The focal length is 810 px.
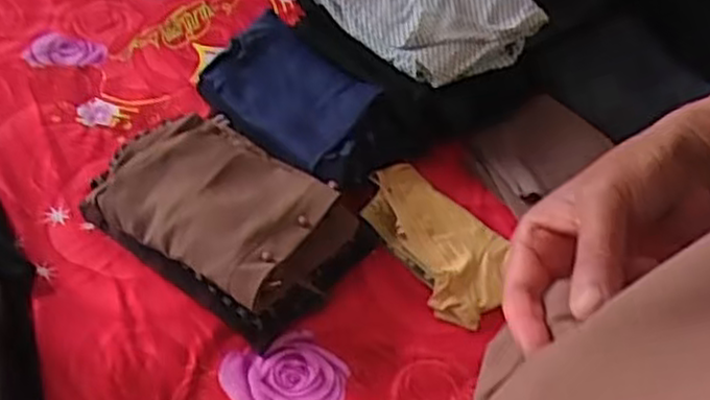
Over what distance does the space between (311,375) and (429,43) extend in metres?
0.438

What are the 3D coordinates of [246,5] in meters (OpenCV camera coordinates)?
(-0.175, -0.315, 1.309)

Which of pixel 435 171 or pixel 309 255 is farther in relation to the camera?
pixel 435 171

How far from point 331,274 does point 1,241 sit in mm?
398

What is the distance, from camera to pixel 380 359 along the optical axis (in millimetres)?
920

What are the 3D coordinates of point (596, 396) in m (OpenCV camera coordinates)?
(0.080, 0.065, 0.268)

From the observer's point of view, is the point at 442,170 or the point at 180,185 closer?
the point at 180,185

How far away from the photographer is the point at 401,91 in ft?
3.318

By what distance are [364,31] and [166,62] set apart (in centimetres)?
32.8

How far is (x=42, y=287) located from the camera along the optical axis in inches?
37.79

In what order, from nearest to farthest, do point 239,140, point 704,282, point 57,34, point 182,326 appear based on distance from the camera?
point 704,282 → point 182,326 → point 239,140 → point 57,34

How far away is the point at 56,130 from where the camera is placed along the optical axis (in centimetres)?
113.6

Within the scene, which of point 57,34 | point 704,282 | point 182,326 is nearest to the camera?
point 704,282

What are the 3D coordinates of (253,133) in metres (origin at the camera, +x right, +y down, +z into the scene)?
(-0.137, -0.090, 1.085)

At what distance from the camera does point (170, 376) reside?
90.2 cm

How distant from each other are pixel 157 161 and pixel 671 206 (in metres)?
0.696

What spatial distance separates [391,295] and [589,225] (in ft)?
2.041

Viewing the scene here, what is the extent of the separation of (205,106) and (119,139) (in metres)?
0.128

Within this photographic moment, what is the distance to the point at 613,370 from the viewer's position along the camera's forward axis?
0.858 ft

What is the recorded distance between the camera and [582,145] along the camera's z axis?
1067mm

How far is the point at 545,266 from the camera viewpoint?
38.5 centimetres

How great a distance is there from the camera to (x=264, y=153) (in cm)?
102.4

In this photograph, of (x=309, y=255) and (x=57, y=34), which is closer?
(x=309, y=255)
